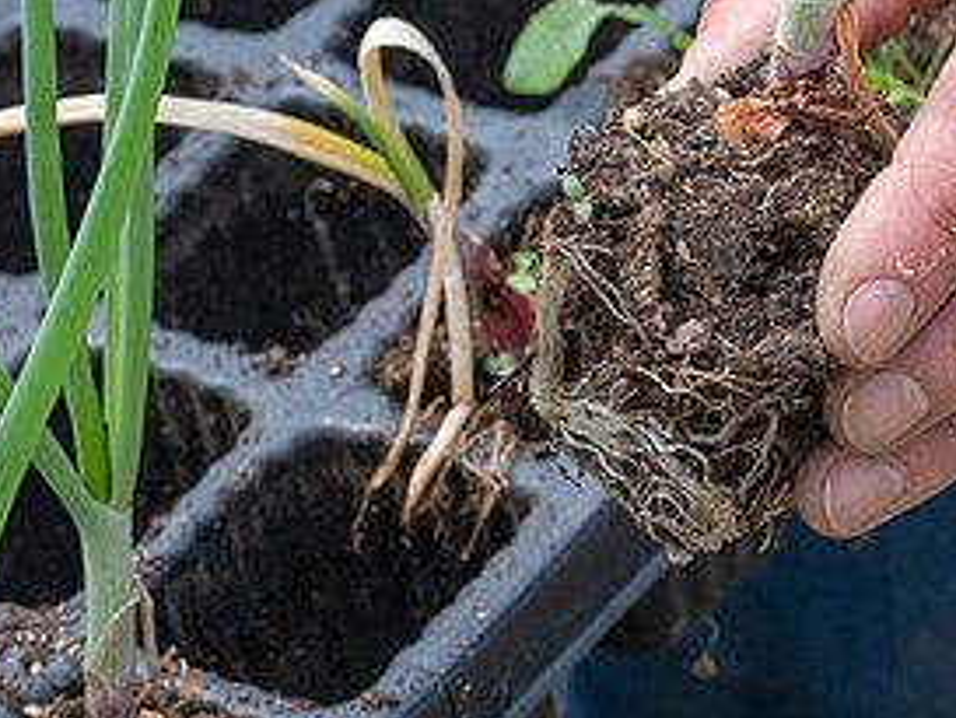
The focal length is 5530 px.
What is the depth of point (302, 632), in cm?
90.8
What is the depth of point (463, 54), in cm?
99.1
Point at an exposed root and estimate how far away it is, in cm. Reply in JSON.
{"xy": [702, 295], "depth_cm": 79.9}
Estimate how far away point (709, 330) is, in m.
0.795
